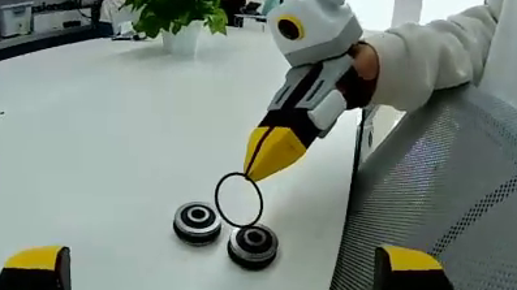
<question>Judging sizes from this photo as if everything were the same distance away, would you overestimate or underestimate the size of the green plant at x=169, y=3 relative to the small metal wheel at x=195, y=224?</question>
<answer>Underestimate.</answer>
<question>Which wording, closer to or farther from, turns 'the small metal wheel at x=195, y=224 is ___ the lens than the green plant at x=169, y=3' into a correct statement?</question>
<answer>Closer to.</answer>
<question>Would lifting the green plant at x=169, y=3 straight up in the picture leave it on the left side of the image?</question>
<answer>Yes.</answer>
